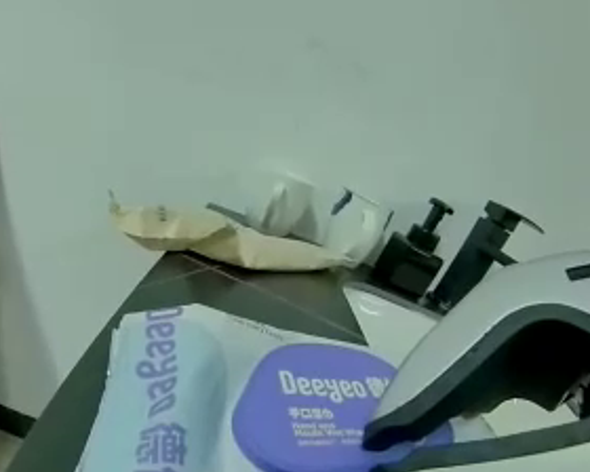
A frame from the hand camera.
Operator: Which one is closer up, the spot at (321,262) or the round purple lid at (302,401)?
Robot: round purple lid at (302,401)
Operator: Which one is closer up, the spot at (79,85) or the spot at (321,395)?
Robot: spot at (321,395)
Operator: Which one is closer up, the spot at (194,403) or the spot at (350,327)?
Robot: spot at (194,403)
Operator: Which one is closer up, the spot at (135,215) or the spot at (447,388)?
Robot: spot at (447,388)
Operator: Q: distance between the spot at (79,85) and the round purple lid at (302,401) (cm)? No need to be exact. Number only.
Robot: 52
